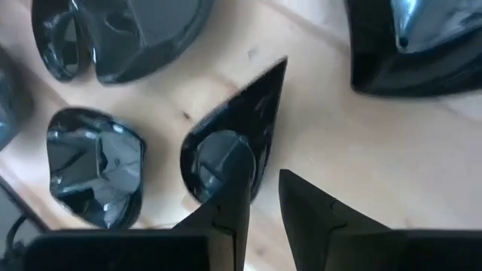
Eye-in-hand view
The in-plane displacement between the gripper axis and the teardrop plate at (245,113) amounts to 0 inches left and 1 inch up.
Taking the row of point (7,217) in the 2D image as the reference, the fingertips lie above it.
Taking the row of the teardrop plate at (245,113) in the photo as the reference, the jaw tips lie below it.
